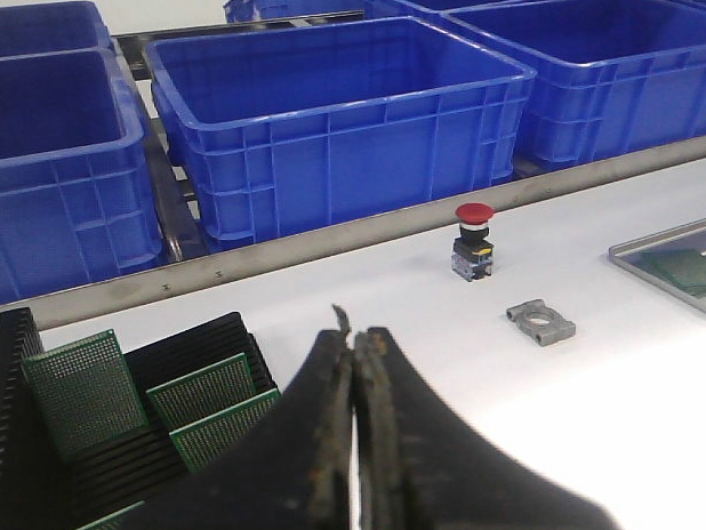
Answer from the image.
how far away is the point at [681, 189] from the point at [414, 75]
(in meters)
~0.437 meters

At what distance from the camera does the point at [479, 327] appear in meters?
~0.536 meters

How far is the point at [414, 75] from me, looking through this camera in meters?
~0.929 meters

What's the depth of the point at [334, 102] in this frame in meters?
~0.914 meters

